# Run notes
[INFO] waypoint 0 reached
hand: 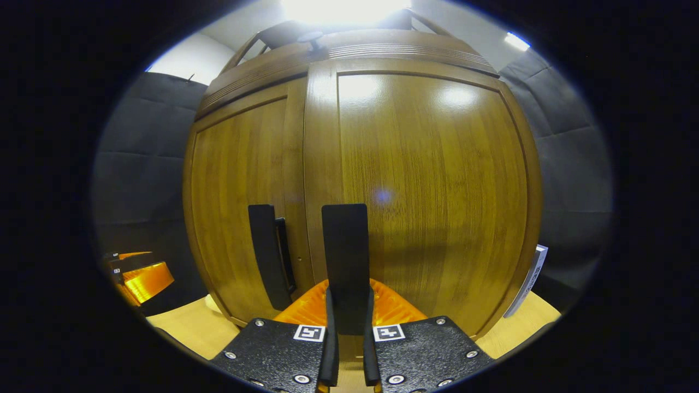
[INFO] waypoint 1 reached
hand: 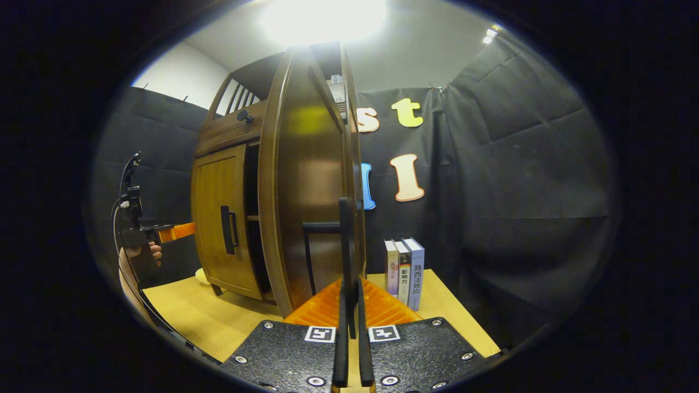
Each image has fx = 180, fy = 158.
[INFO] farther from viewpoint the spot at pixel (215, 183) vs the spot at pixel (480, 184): The spot at pixel (480, 184)
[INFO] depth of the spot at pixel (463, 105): 67.0cm
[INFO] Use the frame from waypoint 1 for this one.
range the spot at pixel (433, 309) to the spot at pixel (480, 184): 62.9cm
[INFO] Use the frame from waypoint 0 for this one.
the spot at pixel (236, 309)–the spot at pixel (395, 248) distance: 27.9cm
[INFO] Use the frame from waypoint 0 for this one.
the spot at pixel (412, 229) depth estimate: 13.8cm
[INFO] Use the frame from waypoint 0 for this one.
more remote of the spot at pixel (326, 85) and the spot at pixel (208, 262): The spot at pixel (208, 262)
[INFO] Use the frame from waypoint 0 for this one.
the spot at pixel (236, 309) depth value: 18.6cm
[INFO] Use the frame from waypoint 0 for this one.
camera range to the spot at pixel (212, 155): 17.4cm
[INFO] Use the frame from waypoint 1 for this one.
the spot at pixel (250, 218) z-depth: 40.0cm
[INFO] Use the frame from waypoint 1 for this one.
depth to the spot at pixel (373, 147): 101.9cm
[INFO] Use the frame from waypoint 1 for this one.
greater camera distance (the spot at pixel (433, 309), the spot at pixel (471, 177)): The spot at pixel (471, 177)
